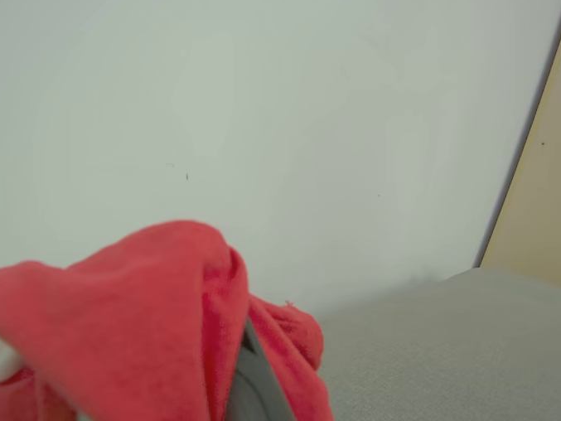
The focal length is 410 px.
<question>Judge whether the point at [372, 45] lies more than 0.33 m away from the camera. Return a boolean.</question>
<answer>True</answer>
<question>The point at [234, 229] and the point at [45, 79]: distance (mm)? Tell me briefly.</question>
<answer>Measured in 3D, the distance from the point at [234, 229] to the point at [45, 79] is 370 mm.</answer>
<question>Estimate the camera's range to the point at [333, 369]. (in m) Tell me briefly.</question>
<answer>The point at [333, 369] has a depth from the camera of 0.614 m.</answer>
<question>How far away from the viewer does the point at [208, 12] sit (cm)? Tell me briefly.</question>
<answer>From the lens, the point at [208, 12] is about 55.0 cm away.</answer>
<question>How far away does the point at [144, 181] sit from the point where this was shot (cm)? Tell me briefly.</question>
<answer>From the lens, the point at [144, 181] is about 53.6 cm away.</answer>
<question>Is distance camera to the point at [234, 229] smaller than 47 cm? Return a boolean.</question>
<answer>False</answer>
